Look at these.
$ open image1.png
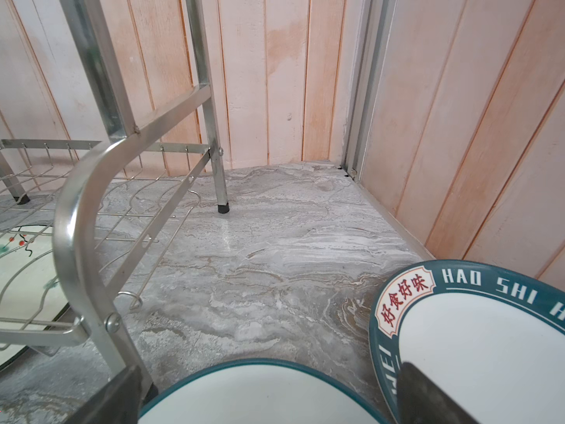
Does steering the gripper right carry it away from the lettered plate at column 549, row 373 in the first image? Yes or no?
no

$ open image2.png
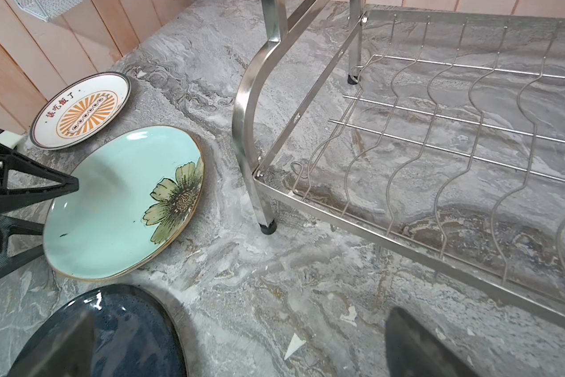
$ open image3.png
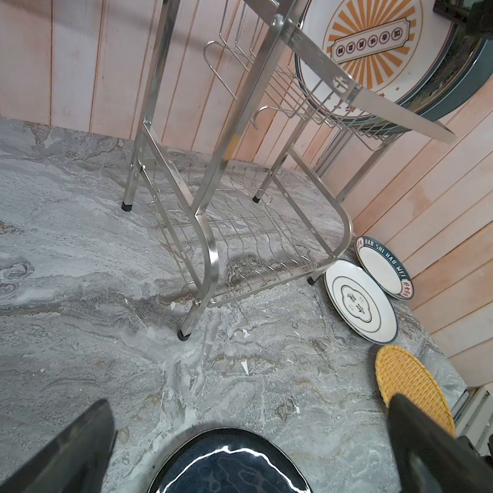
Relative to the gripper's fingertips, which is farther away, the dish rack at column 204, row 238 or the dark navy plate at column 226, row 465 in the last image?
dark navy plate

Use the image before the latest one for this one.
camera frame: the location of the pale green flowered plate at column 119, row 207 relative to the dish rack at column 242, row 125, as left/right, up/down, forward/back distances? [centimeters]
left by 14.6, then down by 7.9, then forward by 14.8

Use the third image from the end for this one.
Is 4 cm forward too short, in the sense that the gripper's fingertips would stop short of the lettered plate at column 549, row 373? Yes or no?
yes

